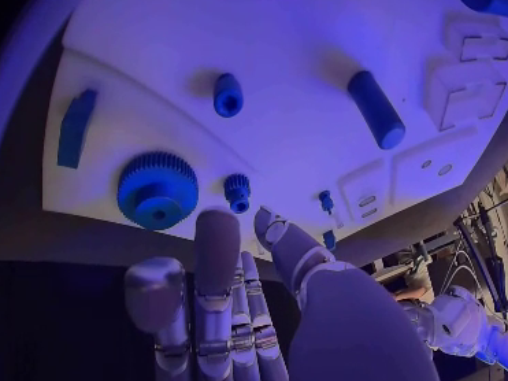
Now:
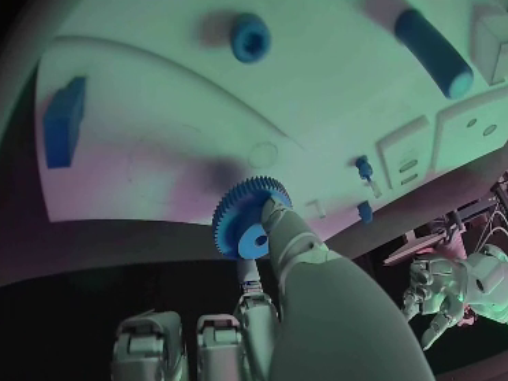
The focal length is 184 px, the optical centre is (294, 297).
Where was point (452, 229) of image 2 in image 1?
[418, 260]
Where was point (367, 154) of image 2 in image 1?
[330, 189]
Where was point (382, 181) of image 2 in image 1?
[344, 214]
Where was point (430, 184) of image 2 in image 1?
[391, 217]
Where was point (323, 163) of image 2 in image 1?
[290, 196]
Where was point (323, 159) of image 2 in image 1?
[290, 192]
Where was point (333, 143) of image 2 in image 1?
[299, 179]
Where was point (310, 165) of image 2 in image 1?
[278, 196]
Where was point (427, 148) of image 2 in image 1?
[385, 186]
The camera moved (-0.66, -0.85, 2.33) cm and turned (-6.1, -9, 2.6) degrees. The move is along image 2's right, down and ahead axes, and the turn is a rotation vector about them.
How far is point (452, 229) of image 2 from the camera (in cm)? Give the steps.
Match in image 1: (418, 260)
Lens distortion: too large to triangulate
Estimated depth ≈ 106.9 cm
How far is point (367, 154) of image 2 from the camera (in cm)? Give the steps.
Match in image 1: (330, 189)
Lens distortion: too large to triangulate
Estimated depth ≈ 14.8 cm
